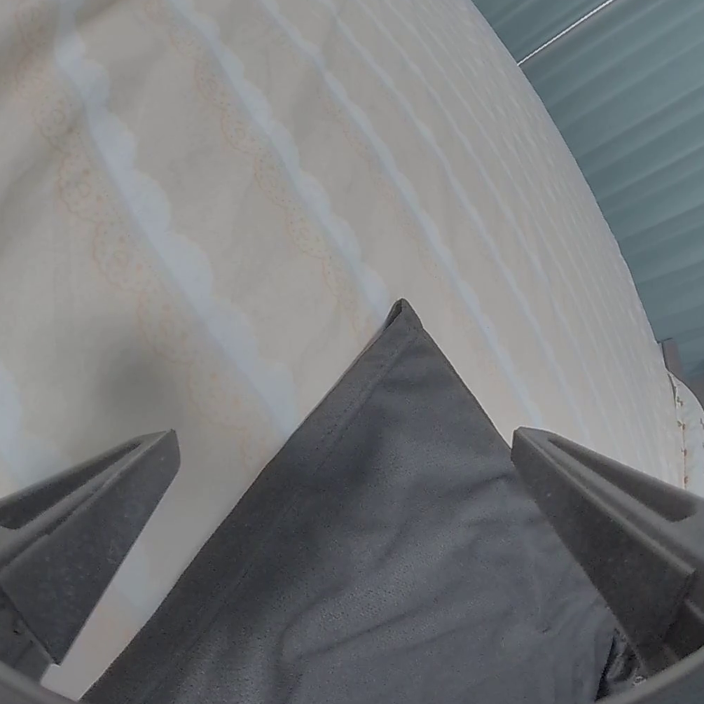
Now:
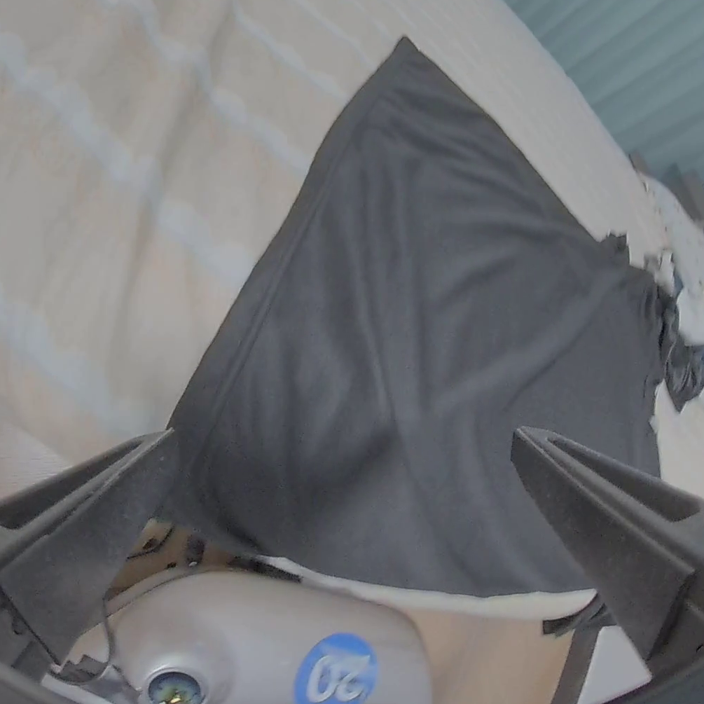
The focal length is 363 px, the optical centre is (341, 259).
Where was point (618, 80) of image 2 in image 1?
[671, 264]
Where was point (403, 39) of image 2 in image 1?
[408, 331]
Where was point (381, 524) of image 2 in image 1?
out of view
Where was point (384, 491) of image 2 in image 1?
out of view
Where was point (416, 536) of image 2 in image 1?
out of view
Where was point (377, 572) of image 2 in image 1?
out of view
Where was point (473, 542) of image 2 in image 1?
out of view
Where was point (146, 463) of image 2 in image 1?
on the gripper
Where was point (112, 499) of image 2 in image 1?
on the gripper
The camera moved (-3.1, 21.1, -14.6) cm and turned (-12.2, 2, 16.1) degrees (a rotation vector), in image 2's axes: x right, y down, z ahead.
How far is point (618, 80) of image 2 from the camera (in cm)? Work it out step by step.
Match in image 1: (671, 264)
Lens distortion: too large to triangulate
Depth ≈ 125.0 cm
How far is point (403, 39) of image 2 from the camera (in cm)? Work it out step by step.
Match in image 1: (408, 331)
Lens distortion: too large to triangulate
Depth ≈ 33.1 cm
